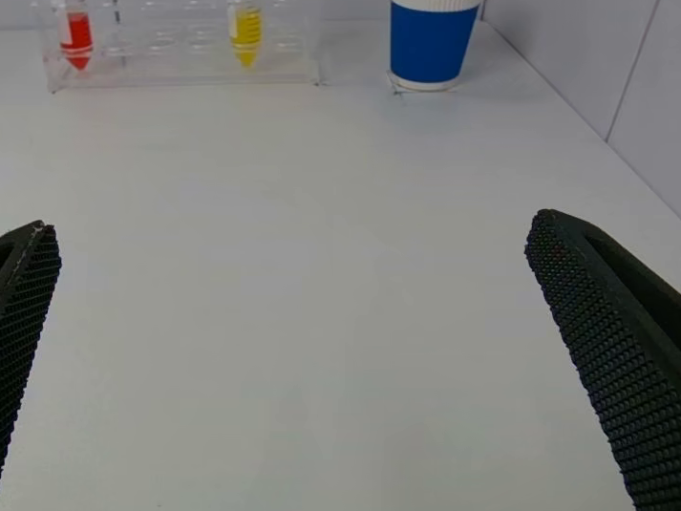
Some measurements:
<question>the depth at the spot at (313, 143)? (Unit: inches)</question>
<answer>Looks like 18.2 inches.</answer>
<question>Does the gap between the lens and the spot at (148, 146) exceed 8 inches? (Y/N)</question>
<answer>Y</answer>
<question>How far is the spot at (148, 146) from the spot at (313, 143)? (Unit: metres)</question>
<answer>About 0.122 metres apart.</answer>
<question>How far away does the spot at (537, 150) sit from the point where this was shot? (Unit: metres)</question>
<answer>0.470 metres, roughly.</answer>
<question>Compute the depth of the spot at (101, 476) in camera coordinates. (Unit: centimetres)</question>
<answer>About 23.3 centimetres from the camera.</answer>
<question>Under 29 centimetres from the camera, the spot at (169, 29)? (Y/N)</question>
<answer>N</answer>
